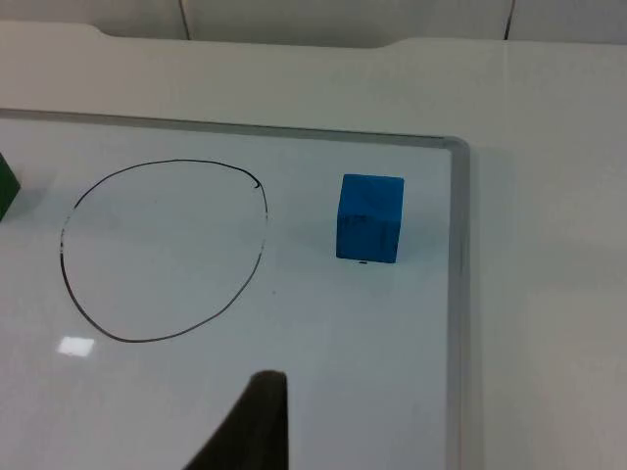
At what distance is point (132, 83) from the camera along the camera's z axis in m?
0.677

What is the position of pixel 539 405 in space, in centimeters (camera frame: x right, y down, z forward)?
(15.1, 10.3, 40.1)

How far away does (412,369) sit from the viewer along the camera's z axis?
16.49 inches

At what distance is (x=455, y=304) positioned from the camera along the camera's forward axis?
0.456 metres

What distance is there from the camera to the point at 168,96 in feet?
2.159

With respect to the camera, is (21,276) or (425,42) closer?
(21,276)

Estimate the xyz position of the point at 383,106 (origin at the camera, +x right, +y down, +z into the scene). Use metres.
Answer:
(0.075, -0.154, 0.629)

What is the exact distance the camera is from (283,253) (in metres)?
0.496

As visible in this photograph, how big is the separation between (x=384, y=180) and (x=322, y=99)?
0.668 ft

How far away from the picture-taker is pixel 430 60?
0.682 m

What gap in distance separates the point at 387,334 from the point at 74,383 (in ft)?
0.743

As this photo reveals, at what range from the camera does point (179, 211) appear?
0.535 meters

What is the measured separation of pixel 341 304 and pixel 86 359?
0.192 meters

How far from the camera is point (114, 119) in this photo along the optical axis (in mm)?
630

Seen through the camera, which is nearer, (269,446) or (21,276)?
(269,446)

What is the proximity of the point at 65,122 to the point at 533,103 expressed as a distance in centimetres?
48.7

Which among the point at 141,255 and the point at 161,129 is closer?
the point at 141,255
